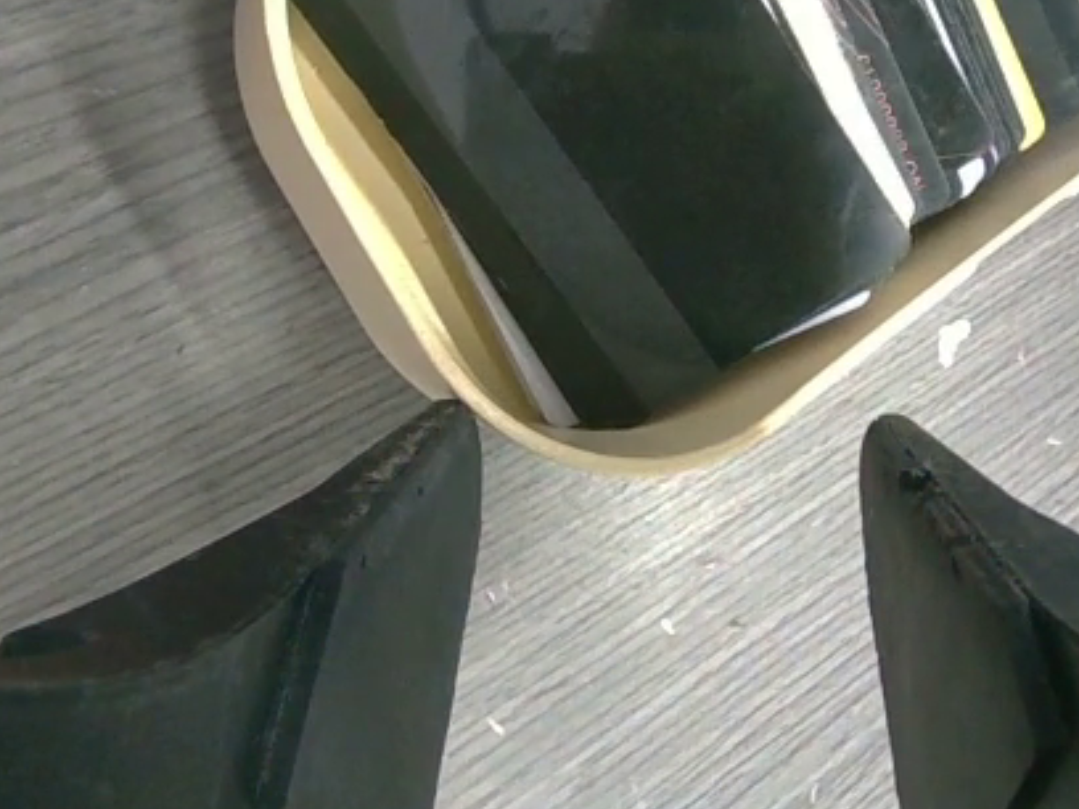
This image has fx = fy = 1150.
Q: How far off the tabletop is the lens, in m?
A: around 0.181 m
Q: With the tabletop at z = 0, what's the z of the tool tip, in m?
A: around 0.049 m
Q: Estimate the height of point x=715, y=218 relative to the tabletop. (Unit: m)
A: around 0.035 m
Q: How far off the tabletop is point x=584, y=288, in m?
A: around 0.026 m
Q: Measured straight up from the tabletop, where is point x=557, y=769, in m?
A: around 0.000 m
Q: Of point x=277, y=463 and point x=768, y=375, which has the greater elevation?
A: point x=768, y=375
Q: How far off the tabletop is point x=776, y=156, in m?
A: around 0.040 m
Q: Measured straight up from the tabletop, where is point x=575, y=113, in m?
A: around 0.029 m
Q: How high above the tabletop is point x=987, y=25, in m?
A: around 0.035 m
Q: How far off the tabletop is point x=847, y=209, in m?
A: around 0.048 m
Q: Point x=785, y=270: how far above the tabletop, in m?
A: around 0.039 m
